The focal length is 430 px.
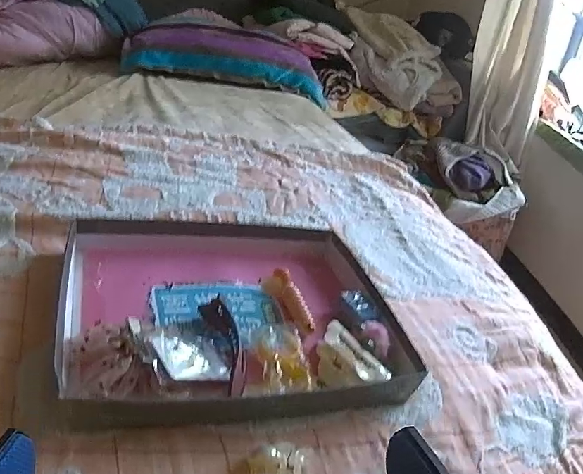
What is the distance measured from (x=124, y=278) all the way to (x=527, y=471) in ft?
1.492

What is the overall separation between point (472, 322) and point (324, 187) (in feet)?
1.122

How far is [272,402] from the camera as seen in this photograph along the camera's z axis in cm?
29.5

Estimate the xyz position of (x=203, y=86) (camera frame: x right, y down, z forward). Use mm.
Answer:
(-226, -421, 1138)

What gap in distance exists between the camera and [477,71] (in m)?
1.766

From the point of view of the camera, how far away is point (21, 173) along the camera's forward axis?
50.6 centimetres

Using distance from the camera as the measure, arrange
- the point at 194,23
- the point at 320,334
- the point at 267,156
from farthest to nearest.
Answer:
1. the point at 194,23
2. the point at 267,156
3. the point at 320,334

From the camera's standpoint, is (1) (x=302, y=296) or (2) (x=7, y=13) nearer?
(1) (x=302, y=296)

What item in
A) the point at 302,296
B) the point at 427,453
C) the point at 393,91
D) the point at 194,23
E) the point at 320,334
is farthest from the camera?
the point at 393,91

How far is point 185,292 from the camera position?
0.405 metres

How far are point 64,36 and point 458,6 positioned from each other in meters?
1.878

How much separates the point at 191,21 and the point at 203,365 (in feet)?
4.058

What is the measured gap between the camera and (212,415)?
284mm

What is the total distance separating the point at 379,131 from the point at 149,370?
1.725 m

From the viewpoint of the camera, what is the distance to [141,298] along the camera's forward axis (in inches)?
15.06

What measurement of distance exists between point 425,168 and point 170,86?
1045 millimetres

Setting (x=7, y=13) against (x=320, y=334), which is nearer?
(x=320, y=334)

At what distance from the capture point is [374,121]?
1814 millimetres

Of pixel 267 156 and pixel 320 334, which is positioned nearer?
pixel 320 334

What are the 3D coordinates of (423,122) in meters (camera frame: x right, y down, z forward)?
(0.614, -0.533, 1.890)

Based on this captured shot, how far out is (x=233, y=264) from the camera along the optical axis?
467 millimetres

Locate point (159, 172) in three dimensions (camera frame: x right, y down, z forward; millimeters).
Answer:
(-191, -100, 619)

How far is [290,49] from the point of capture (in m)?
1.309
